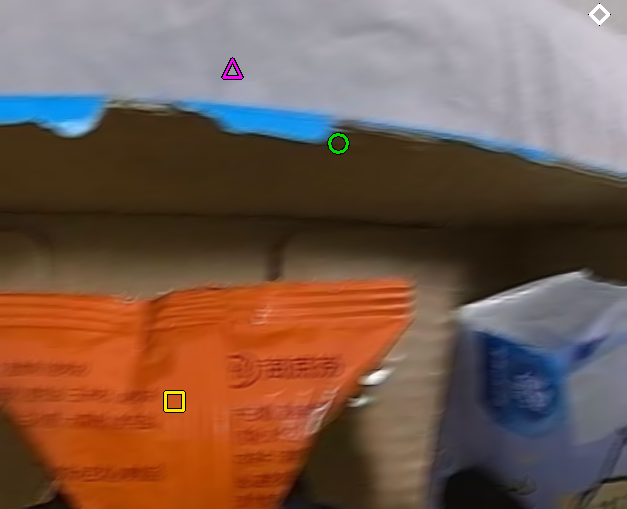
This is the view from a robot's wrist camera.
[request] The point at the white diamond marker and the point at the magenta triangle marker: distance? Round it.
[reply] 167 centimeters.
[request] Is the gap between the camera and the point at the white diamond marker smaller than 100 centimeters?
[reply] No.
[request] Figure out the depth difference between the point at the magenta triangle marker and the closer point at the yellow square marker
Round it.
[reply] 12 centimeters.
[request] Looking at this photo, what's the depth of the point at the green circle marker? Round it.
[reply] 11 centimeters.
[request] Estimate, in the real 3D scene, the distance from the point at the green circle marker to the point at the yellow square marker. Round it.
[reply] 6 centimeters.
